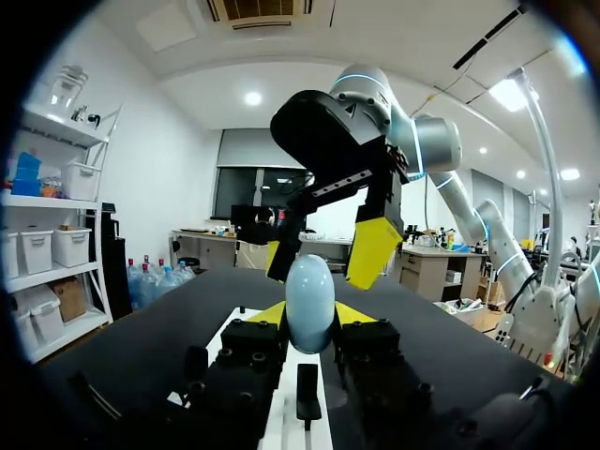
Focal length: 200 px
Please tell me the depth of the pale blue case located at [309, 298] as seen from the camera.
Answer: It's about 9.1 cm away.
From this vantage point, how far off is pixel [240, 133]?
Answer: The depth is 287.1 cm.
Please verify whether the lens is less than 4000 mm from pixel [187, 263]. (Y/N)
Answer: Y
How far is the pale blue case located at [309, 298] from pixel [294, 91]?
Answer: Around 242.2 cm, point to point.
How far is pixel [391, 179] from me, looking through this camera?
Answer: About 12.1 cm.
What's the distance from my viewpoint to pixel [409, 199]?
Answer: Depth: 269.6 cm.
